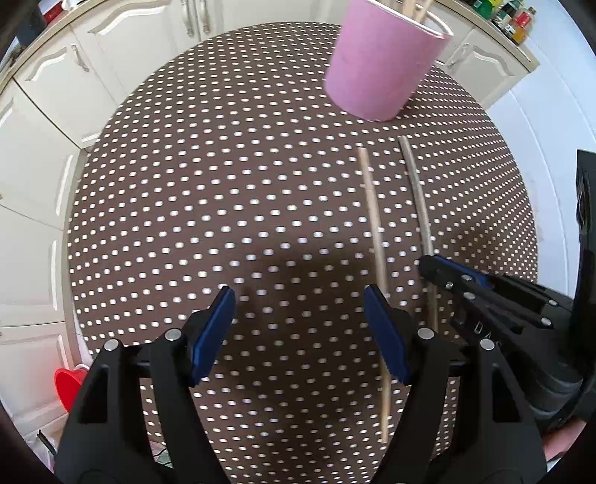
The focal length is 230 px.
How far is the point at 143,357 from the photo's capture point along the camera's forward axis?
0.061 m

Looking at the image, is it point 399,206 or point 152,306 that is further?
point 399,206

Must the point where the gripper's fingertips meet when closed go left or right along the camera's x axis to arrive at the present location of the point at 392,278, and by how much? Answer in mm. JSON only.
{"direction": "right", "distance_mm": 71}

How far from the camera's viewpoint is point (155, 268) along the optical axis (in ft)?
0.459

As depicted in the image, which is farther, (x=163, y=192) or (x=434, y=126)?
(x=434, y=126)

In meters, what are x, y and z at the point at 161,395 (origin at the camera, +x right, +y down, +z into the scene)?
(-0.039, 0.046, 0.043)

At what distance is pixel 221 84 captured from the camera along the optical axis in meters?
0.177

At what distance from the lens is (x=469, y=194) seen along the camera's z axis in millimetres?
191

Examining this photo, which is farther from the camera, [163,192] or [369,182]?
[369,182]

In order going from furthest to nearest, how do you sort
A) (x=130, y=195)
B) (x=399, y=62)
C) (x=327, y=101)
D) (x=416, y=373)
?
1. (x=327, y=101)
2. (x=130, y=195)
3. (x=399, y=62)
4. (x=416, y=373)

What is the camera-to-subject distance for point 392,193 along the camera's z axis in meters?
0.178

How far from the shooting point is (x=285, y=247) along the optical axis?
15.7cm

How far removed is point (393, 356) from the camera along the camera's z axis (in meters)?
0.071

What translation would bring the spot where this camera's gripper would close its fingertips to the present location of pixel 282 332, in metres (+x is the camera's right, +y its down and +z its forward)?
(-0.011, 0.033, 0.013)

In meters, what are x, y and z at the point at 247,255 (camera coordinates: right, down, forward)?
(-0.035, 0.017, 0.151)

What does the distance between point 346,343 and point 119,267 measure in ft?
0.589

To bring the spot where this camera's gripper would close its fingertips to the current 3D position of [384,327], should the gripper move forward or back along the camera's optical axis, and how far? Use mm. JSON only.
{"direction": "back", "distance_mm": 46}

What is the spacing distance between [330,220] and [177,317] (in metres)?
0.129

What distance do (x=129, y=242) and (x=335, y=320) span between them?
0.164 metres

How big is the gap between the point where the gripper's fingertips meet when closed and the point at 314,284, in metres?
0.025

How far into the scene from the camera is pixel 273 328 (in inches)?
5.63

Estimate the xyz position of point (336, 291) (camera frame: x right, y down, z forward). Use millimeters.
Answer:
(26, 42, 153)

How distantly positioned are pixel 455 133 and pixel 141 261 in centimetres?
33.6

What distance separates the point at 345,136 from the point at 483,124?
0.795 ft

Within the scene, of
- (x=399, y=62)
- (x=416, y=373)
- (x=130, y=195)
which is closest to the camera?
(x=416, y=373)

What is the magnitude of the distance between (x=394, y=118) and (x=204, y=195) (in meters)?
0.188

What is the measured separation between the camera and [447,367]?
0.053 meters
